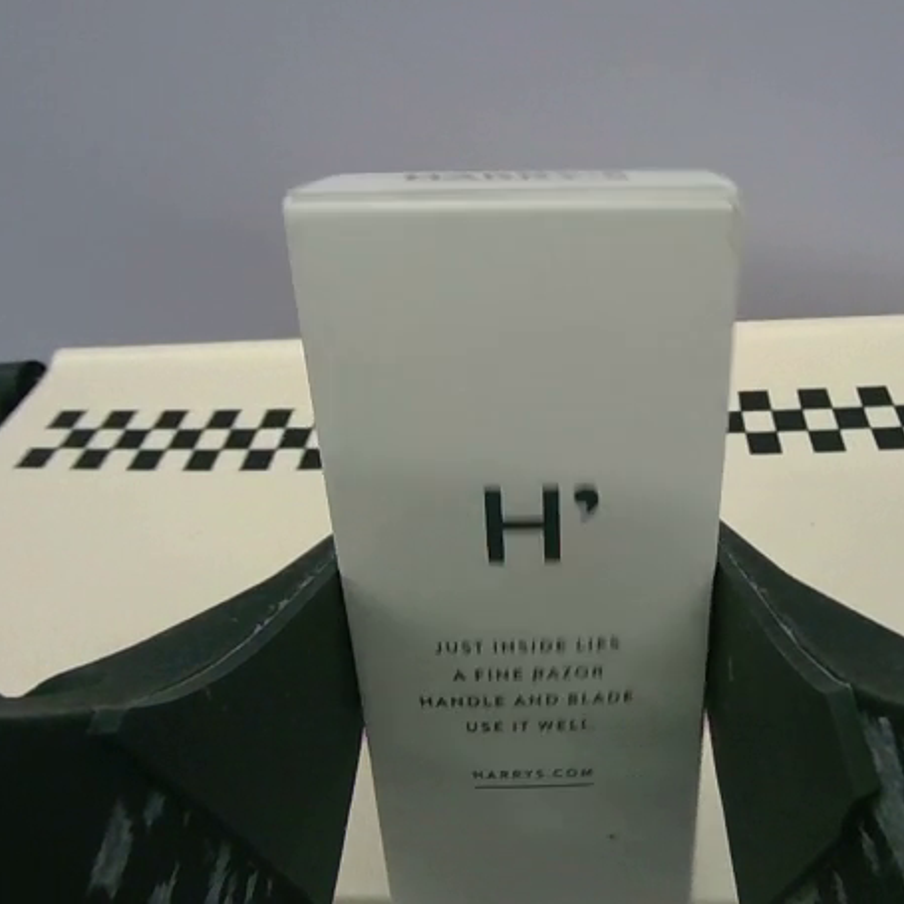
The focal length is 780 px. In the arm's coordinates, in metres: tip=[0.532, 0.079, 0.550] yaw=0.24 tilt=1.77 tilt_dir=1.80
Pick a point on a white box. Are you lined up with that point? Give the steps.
White box: at (513, 446)
Where the gripper would land if it went straight down: (567, 783)
Error right in the image ~ 0.001 m
Error up in the image ~ -0.023 m (measured in the arm's xy plane; from this camera angle, the point appears above the landing spot)
Image right, in the arm's axes = (cos(yaw), sin(yaw)) = (cos(0.24), sin(0.24)) = (0.971, 0.238)
Image up, in the arm's axes = (-sin(yaw), cos(yaw)) = (-0.238, 0.971)
Move = error right * image right + error up * image up = 0.001 * (0.971, 0.238) + (-0.023) * (-0.238, 0.971) = (0.006, -0.022) m
New position = tip + move = (0.532, 0.079) + (0.006, -0.022) = (0.538, 0.057) m
Distance to move = sqrt(0.006**2 + (-0.022)**2) = 0.023 m
Lined up (within 0.02 m)? 0.023 >= 0.02, so no
